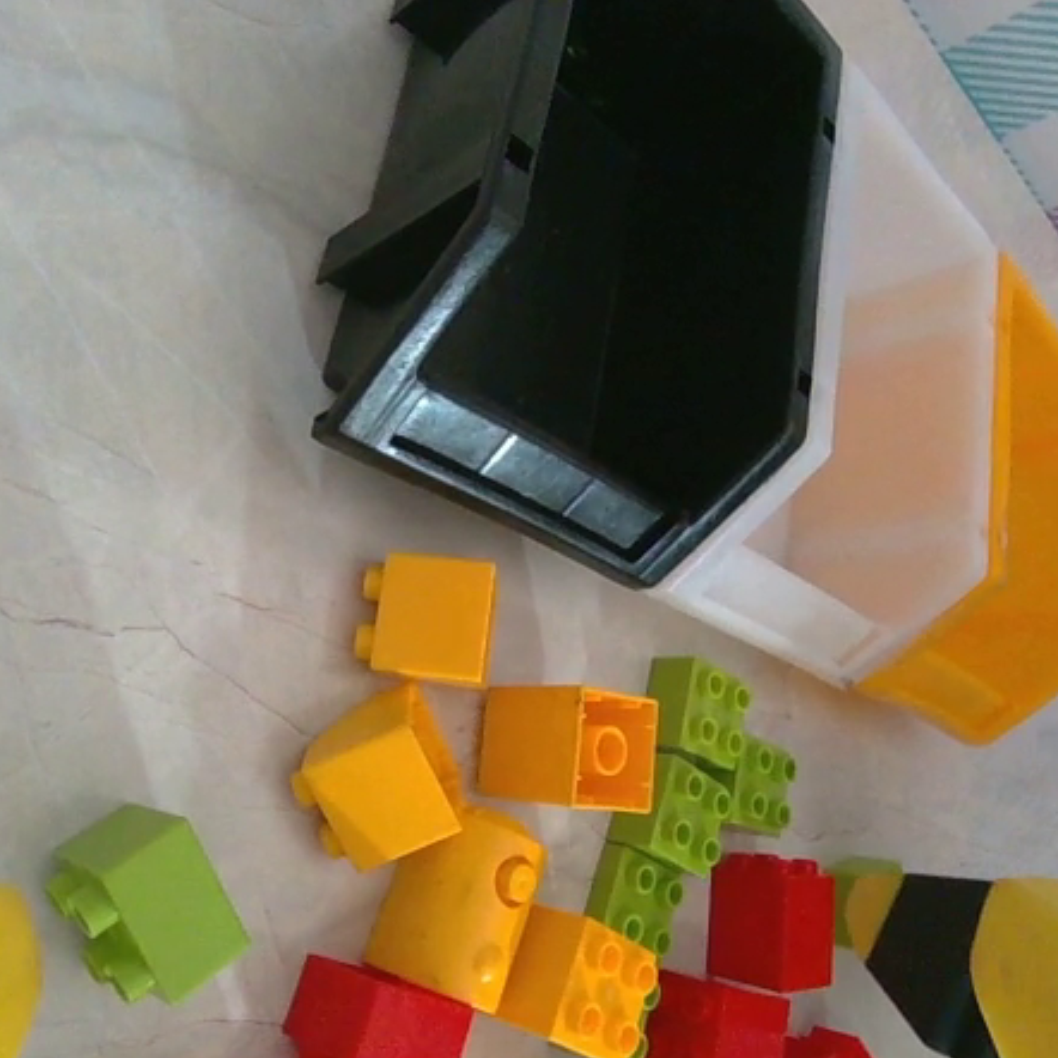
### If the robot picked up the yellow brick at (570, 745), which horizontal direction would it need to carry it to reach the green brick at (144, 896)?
Left.

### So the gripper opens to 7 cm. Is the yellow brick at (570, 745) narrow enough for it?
Yep.

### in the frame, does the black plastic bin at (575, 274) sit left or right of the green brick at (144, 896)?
Right.

